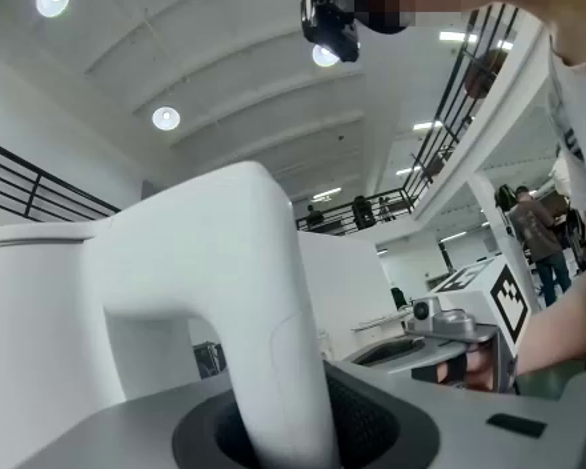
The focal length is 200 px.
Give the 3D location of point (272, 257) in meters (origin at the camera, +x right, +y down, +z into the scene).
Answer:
(-0.007, 0.007, 0.064)

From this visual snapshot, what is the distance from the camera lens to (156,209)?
6.9cm

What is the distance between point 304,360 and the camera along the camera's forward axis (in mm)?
58

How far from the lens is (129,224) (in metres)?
0.070

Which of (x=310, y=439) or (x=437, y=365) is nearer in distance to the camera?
(x=310, y=439)

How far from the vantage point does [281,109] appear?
322.2 centimetres

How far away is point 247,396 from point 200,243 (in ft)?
0.178

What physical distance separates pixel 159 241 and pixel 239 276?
34 millimetres

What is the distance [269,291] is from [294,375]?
0.096 feet

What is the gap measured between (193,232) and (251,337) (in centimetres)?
4.0

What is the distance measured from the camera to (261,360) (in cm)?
5.5

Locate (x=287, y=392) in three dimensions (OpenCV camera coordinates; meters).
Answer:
(-0.002, 0.050, 0.052)

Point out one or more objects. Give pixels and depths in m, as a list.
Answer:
- handle (244, 292): 0.060 m

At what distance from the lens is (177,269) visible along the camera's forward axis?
64mm

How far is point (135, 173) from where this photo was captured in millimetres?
3378

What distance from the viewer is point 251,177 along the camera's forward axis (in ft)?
0.221

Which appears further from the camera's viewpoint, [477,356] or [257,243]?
[477,356]
